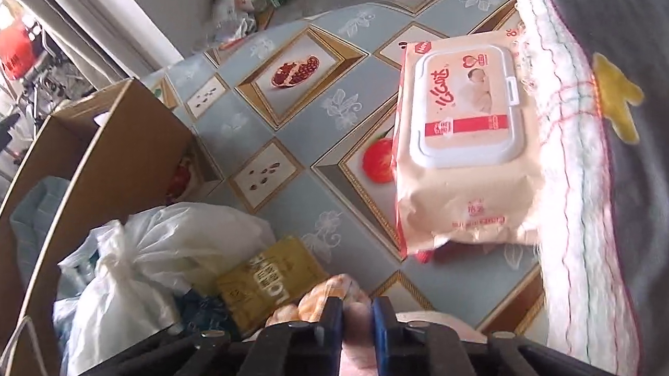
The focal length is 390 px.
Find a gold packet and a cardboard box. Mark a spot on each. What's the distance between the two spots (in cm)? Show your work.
Gold packet: at (272, 283), depth ≈ 28.1 cm
Cardboard box: at (89, 168), depth ≈ 34.0 cm
Difference across the image ≈ 24.0 cm
Depth difference = 34.0 - 28.1 = 5.9 cm
Straight-line distance = √(difference across the image² + depth difference²) = √(24.0² + 5.9²) = 24.7 cm
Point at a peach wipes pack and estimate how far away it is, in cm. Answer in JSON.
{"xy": [465, 147], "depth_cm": 25.4}
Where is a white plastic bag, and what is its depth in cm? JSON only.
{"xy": [141, 273], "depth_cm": 26.6}
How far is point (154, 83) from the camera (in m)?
0.619
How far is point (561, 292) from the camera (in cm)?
19.3
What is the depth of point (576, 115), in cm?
21.2
